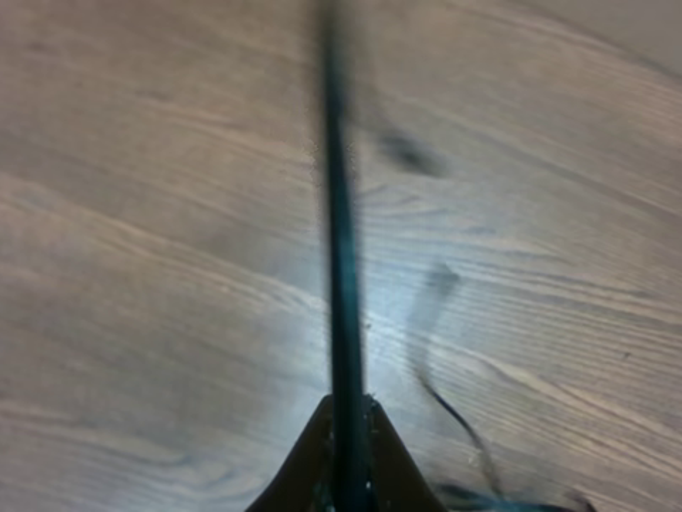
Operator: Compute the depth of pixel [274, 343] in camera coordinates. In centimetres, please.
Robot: around 40.6 centimetres
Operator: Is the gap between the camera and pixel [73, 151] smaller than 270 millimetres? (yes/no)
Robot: no
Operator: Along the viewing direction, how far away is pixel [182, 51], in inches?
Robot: around 17.0 inches
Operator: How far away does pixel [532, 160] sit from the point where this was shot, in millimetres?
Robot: around 466 millimetres
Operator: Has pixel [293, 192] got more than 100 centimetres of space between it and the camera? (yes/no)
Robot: no
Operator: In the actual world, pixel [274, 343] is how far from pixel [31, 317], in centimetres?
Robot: around 19.8 centimetres
